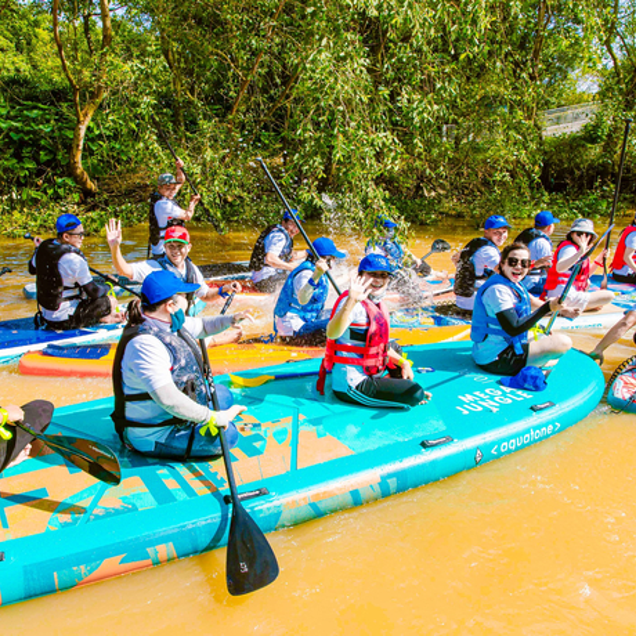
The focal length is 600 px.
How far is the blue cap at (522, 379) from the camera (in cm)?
428.9
